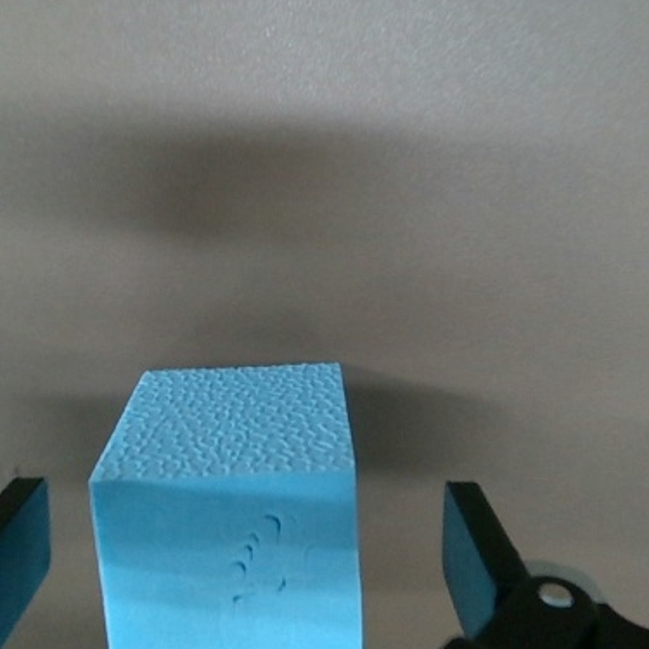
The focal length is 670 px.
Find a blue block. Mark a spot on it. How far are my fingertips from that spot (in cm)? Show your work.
Where the fingertips would meet: at (248, 494), depth ≈ 16.4 cm
Blue block: at (222, 483), depth ≈ 13.7 cm
Ahead = object depth − fingertip depth = 13.7 − 16.4 = -2.7 cm
Right of the fingertips ≈ -0.4 cm
Down from the fingertips ≈ -1.3 cm
Distance = √(ahead² + right² + down²) = √((-2.7)² + (-0.4)² + (-1.3)²) = 3.0 cm
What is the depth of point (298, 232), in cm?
18.3
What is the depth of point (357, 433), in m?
0.197
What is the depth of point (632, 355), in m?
0.189
